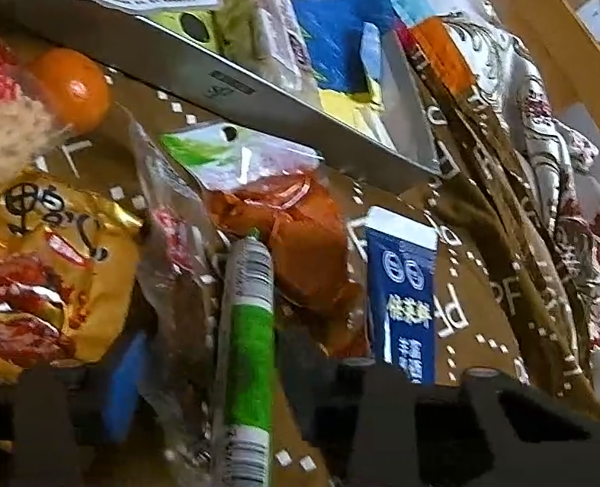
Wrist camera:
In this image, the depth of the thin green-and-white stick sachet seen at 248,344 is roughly 18.4 cm.
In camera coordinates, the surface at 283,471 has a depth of 17.7 cm.
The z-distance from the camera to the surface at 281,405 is 19.1 cm.
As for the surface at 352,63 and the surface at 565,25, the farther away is the surface at 565,25.
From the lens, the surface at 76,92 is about 18.0 cm away.
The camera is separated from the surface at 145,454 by 14.1 cm.
